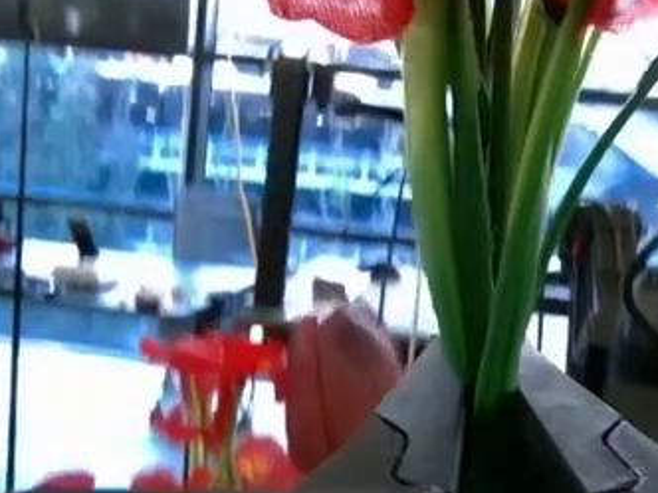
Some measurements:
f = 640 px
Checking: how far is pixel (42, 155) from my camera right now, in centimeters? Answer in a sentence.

The distance between the lens and pixel (42, 155) is 346 centimeters.

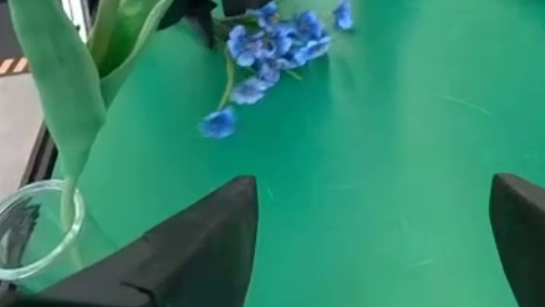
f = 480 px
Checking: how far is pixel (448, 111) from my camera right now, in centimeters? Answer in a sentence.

The distance between the lens and pixel (448, 111) is 39 centimeters.

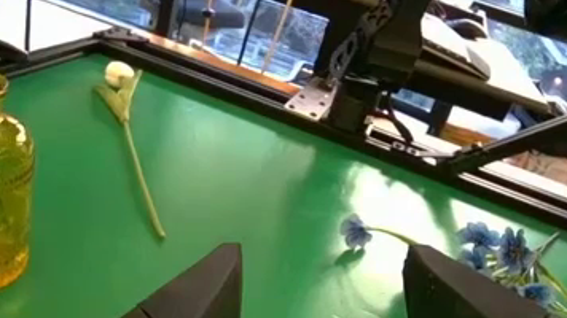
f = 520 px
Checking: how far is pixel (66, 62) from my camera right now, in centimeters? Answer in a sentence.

The distance between the lens and pixel (66, 62) is 67 centimeters.

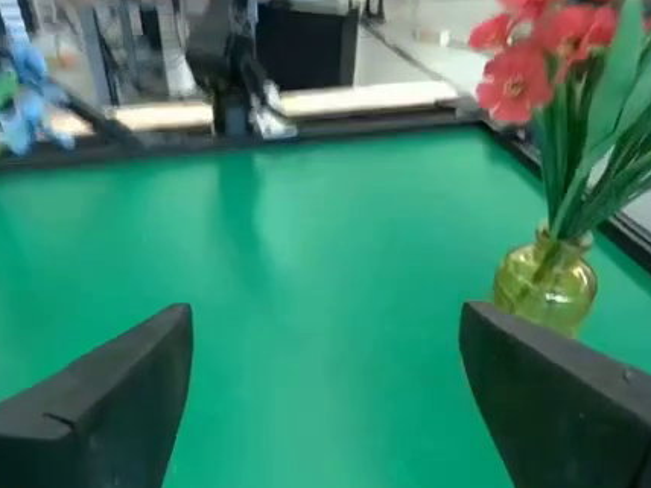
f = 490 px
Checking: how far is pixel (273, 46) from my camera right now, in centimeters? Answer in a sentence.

The distance between the lens and pixel (273, 46) is 247 centimeters.

